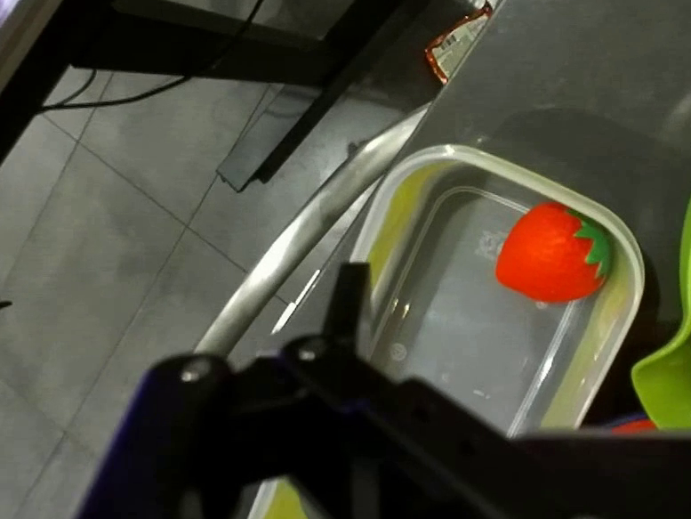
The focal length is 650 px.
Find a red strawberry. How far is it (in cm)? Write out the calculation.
Position in the image: (538, 260)
Endpoints: (509, 233), (603, 280)
Size in the image = √((603 - 509)² + (280 - 233)²) = 105 px
Real size ≈ 4.5 cm
Distance = focal length · real size / size in the image = 650 · 4.5 / 105 = 27.9 cm
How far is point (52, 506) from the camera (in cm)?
153.7
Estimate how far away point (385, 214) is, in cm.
27.6
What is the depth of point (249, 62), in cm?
84.6
